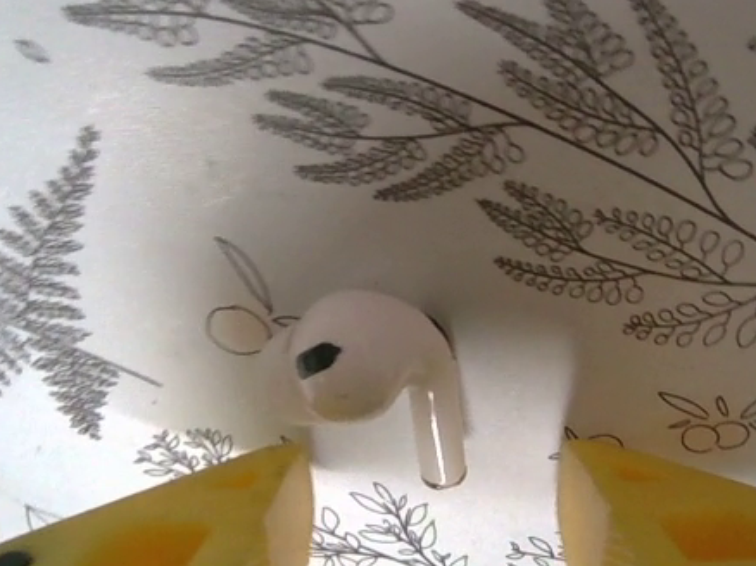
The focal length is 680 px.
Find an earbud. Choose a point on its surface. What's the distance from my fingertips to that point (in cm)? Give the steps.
Where the fingertips would meet: pixel (436, 473), depth ≈ 9.3 cm
Earbud: pixel (340, 364), depth ≈ 7.5 cm
Ahead = object depth - fingertip depth = 7.5 - 9.3 = -1.8 cm
Right of the fingertips ≈ -1.1 cm
Down from the fingertips ≈ -1.9 cm
Distance = √(ahead² + right² + down²) = √((-1.8)² + (-1.1)² + (-1.9)²) = 2.8 cm
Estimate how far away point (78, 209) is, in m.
0.082
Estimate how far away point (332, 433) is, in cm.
9.5
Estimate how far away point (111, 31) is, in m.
0.072
